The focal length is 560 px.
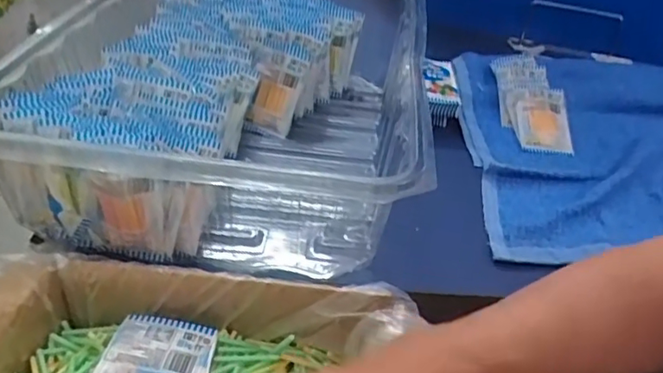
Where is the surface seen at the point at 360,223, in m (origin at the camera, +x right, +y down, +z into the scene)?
(0.027, 0.034, 0.524)

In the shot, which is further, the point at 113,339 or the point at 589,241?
the point at 589,241

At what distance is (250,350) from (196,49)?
35.0cm

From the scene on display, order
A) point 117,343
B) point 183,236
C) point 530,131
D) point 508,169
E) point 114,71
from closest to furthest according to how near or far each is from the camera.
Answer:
point 117,343
point 183,236
point 114,71
point 508,169
point 530,131

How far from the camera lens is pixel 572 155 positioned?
2.175 feet

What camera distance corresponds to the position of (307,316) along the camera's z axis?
436 millimetres

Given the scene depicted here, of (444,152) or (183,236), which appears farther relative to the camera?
(444,152)

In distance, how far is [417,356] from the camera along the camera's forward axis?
1.025 feet

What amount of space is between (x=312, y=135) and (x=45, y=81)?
10.82 inches

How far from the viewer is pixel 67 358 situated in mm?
432

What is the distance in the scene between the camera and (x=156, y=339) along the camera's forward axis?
0.43 meters

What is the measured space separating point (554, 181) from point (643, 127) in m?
0.21

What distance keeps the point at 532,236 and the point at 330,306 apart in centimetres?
22.9

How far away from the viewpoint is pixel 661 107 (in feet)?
2.40

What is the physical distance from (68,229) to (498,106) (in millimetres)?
516

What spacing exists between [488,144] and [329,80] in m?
0.23

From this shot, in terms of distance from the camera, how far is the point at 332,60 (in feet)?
2.39

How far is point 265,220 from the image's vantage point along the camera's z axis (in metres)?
0.53

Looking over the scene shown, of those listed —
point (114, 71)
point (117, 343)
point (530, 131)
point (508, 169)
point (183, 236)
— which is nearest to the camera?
point (117, 343)

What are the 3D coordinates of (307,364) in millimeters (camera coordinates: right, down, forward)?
(-17, 135, 444)

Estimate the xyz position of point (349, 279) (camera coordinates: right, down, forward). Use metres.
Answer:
(0.017, 0.078, 0.487)

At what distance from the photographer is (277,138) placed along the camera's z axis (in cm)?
65.5
